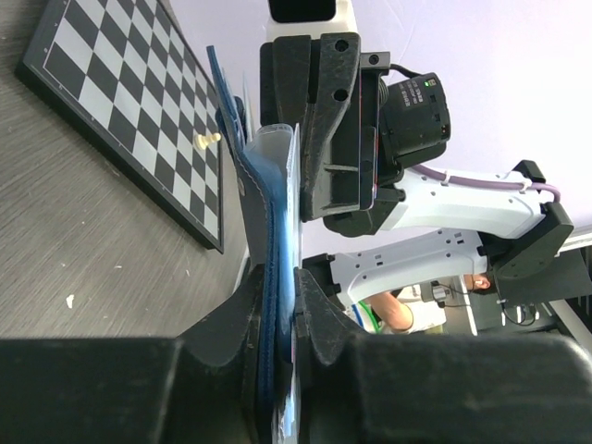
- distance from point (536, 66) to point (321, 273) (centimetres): 54.0
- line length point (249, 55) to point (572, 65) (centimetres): 56.7
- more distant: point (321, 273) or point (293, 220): point (321, 273)
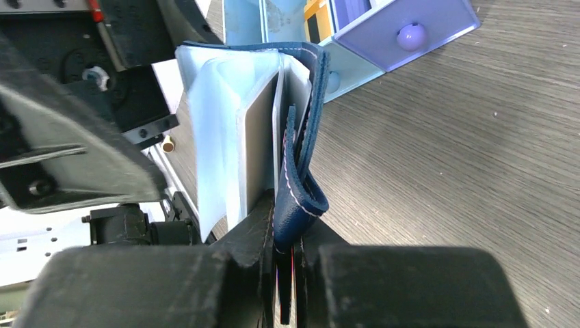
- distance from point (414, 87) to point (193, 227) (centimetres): 38.9
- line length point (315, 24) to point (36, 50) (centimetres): 23.3
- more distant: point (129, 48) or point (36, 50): point (129, 48)
